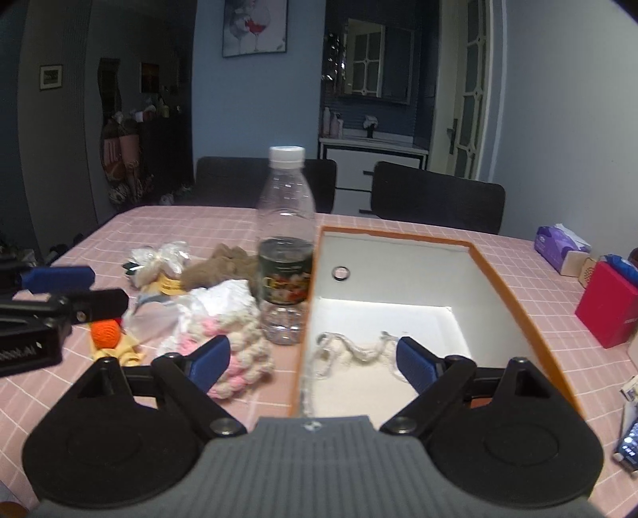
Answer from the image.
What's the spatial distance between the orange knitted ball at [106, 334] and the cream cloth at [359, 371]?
300mm

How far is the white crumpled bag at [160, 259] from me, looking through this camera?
423mm

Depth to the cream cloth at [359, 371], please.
314mm

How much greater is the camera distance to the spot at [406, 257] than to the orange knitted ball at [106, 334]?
96mm

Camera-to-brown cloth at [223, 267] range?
380mm

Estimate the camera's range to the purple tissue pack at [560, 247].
531mm

